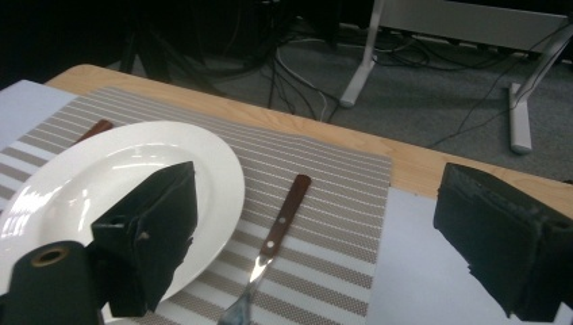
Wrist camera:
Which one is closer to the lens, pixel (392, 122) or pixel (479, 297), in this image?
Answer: pixel (479, 297)
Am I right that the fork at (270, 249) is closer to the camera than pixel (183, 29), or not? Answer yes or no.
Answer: yes
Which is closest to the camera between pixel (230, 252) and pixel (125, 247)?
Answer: pixel (125, 247)
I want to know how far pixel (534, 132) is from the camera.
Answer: 129.5 cm
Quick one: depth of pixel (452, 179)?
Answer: 8.5 cm
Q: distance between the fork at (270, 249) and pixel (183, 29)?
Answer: 144.3 cm
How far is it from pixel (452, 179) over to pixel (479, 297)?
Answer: 21.7 cm
